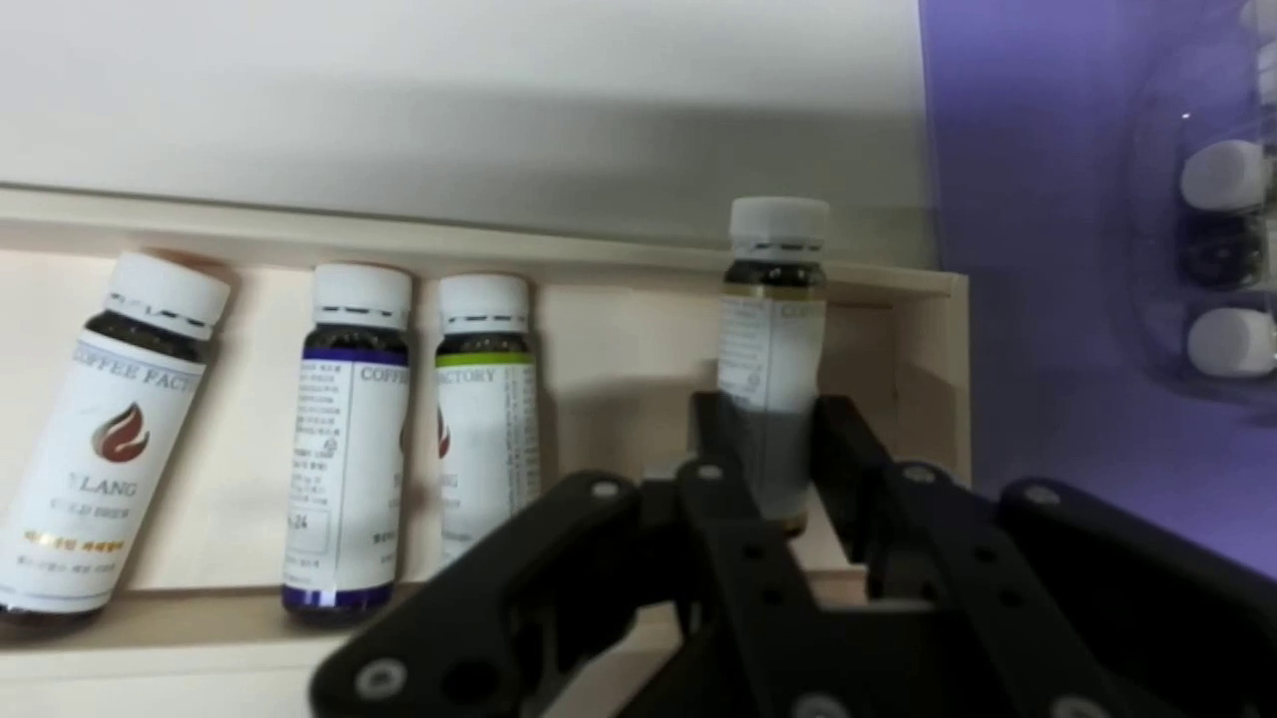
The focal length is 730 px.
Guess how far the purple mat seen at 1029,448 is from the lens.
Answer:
From the lens, the purple mat seen at 1029,448 is about 23.1 cm away.
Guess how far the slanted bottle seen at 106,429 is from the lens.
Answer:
From the lens, the slanted bottle seen at 106,429 is about 15.5 cm away.
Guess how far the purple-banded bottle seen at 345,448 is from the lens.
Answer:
From the lens, the purple-banded bottle seen at 345,448 is about 16.5 cm away.
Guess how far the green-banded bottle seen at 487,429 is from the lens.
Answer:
From the lens, the green-banded bottle seen at 487,429 is about 17.2 cm away.
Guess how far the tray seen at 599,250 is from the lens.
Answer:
From the lens, the tray seen at 599,250 is about 18.0 cm away.
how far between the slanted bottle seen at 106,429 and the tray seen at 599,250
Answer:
The actual distance between the slanted bottle seen at 106,429 and the tray seen at 599,250 is close to 11.4 cm.
